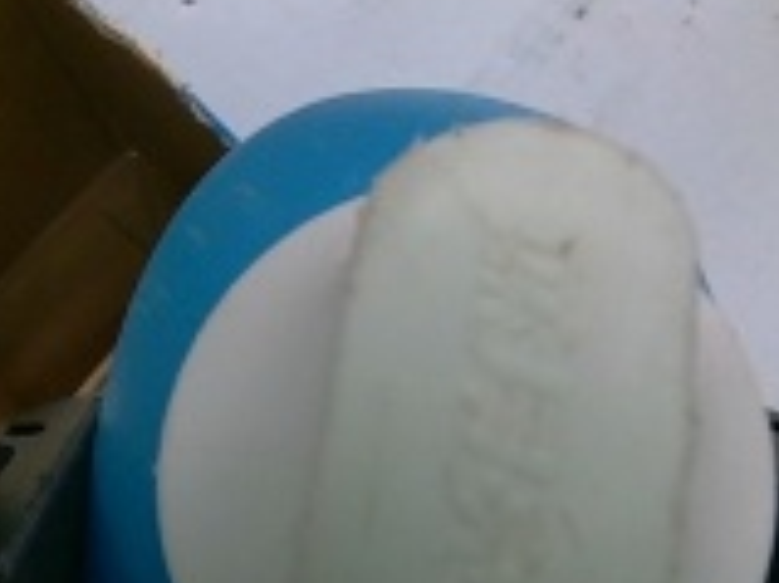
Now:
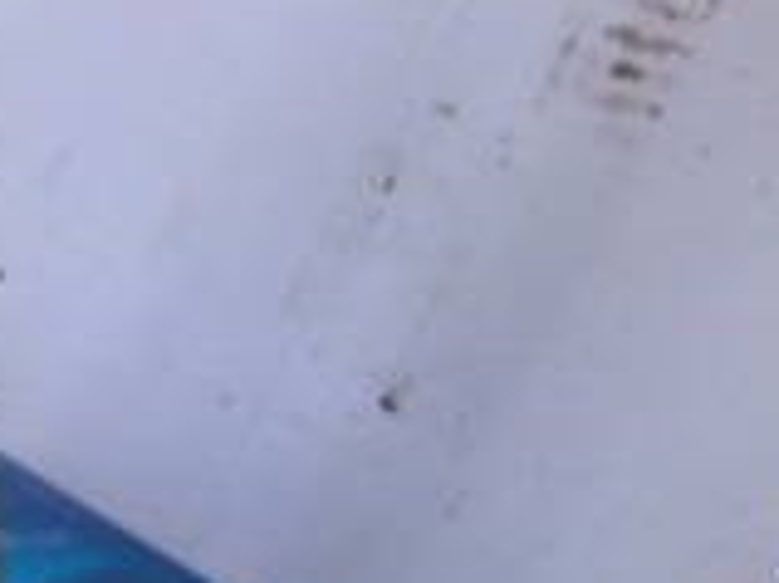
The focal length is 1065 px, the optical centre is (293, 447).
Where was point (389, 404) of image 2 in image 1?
hidden
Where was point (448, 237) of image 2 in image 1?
[622, 73]
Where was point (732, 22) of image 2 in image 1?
out of view
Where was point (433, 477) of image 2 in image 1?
hidden
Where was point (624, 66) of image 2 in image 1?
out of view
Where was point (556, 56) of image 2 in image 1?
out of view
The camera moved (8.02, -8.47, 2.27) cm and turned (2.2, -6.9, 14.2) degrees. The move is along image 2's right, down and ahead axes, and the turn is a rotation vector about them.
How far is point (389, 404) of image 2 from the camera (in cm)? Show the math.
In image 1: hidden, so can't triangulate
Depth ≈ 36.2 cm
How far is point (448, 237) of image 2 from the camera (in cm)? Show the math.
In image 1: (622, 73)
Lens distortion: small
Without the rotation = (622, 73) rotated by (-2.2, 6.9, -14.2) degrees = (660, 17)
Shift in y = 17 - 237 = -220 px
Pixels from centre = 17 - 447 = -430 px
Depth = (focal length · move down - pixels from centre · move ahead) / shift = (1065 · (-8.47) - (-430) · 2.27) / (-220) = (-9020.55 - (-976.1)) / (-220) = -8044.45 / (-220) = 36.6 cm
